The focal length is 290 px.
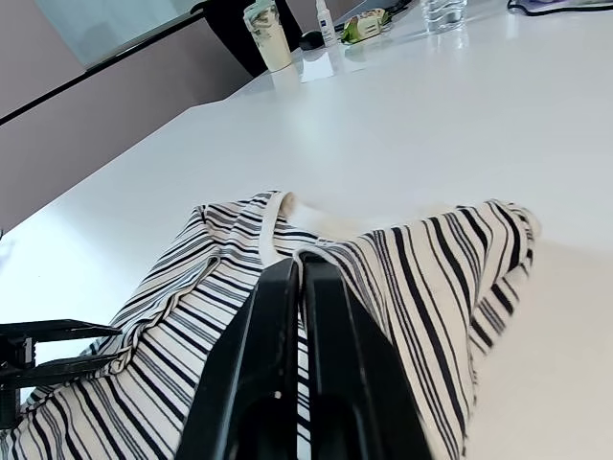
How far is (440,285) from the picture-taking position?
14.9cm

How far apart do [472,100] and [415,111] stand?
0.180ft

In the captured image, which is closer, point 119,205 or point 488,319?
point 488,319

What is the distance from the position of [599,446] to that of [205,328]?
0.695ft

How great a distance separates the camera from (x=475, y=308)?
0.476ft

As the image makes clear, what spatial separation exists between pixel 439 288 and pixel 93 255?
42.6 centimetres

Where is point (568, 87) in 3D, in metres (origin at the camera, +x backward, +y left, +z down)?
(-0.247, -0.227, -0.137)

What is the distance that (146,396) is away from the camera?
19.1 centimetres

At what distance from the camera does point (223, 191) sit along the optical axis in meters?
0.373

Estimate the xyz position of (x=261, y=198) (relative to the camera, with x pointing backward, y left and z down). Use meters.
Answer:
(-0.299, 0.046, -0.049)

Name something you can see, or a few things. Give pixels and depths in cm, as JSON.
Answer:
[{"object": "cup", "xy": [265, 34], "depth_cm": 71.1}]

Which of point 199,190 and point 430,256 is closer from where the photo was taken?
point 430,256

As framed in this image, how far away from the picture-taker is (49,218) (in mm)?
617

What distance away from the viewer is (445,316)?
14.1 cm

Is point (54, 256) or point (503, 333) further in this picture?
point (54, 256)

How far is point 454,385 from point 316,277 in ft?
0.302

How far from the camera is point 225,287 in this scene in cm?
23.5

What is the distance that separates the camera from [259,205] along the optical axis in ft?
0.956
